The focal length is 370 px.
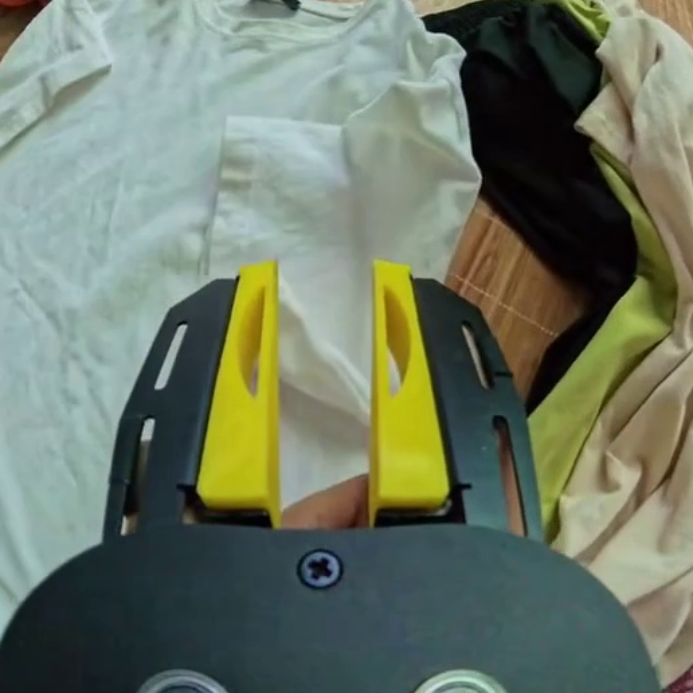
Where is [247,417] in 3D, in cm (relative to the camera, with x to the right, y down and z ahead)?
(-2.0, 1.5, 7.4)

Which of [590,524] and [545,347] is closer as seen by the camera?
[590,524]

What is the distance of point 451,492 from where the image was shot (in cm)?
6.7

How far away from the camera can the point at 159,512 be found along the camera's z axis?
60 millimetres

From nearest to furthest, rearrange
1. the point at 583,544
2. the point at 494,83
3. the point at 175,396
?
the point at 175,396, the point at 583,544, the point at 494,83

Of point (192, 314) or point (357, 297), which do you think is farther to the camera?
point (357, 297)

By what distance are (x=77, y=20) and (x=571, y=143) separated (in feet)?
1.62

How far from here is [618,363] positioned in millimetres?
192

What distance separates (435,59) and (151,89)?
0.23 m

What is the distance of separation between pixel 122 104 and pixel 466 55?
11.08 inches

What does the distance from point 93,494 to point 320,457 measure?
146 millimetres

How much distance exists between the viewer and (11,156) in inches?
8.82

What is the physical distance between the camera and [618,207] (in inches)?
7.72

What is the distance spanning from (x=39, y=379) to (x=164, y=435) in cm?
21.4

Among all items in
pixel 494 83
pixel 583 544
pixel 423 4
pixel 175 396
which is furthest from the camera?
pixel 423 4

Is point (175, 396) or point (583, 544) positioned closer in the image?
point (175, 396)

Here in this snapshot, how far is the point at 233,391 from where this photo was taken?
0.08 m

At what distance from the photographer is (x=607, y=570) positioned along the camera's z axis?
0.15m

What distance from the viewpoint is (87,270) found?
8.40 inches

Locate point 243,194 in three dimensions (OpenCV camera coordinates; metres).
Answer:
(-0.067, -0.097, 0.222)

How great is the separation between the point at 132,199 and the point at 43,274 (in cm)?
8.7

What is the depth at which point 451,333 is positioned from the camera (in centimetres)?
9.1

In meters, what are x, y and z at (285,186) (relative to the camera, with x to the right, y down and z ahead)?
(-0.039, -0.103, 0.224)
